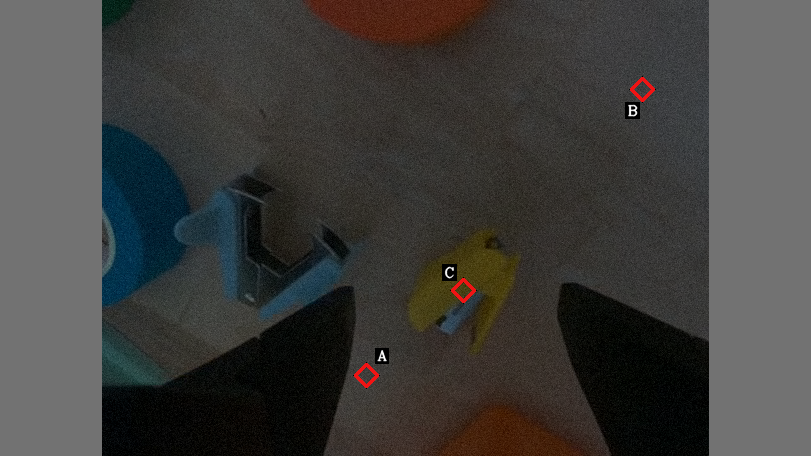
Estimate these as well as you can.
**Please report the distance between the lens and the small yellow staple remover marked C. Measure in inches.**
The camera sees the small yellow staple remover marked C at a depth of 5.3 inches.

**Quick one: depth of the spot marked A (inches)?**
The spot marked A appears at a camera distance of 6.9 inches.

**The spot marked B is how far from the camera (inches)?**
From the look of it, the spot marked B is 4.6 inches from the camera.

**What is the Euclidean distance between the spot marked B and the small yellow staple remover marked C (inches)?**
The spot marked B and the small yellow staple remover marked C are 3.2 inches apart.

